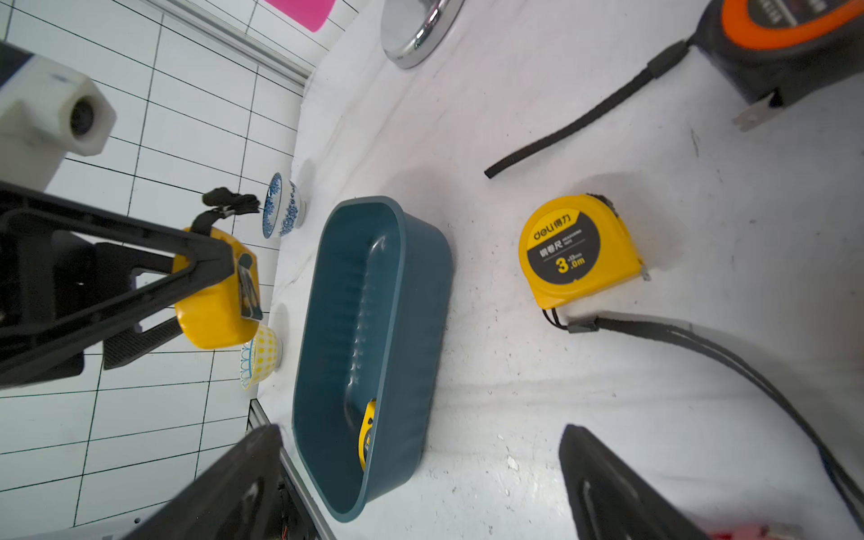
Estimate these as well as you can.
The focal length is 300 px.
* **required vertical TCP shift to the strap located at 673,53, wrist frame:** 11.2 cm up.
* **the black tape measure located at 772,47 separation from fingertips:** 17.9 cm.
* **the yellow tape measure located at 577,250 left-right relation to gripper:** Right.
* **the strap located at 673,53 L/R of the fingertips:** Right.
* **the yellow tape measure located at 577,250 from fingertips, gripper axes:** 8.3 cm right / 2.5 cm up / 8.7 cm forward.
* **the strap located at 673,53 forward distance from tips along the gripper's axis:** 12.6 cm.
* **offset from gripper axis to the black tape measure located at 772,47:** 12.6 cm right / 10.6 cm up.
